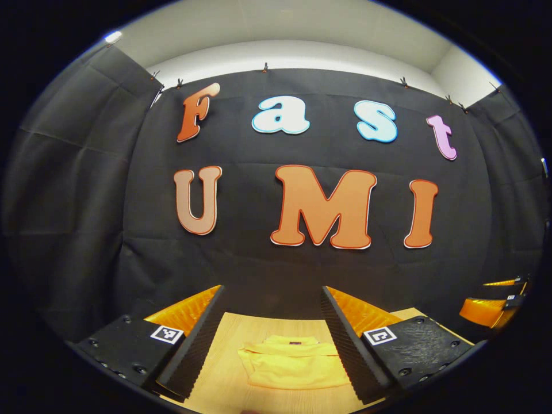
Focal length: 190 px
- Depth reading at the surface at (383, 298)?
- ~596 millimeters
- Depth reading at the surface at (324, 265)?
- ~640 millimeters
- Depth reading at the surface at (426, 210)?
- ~571 millimeters
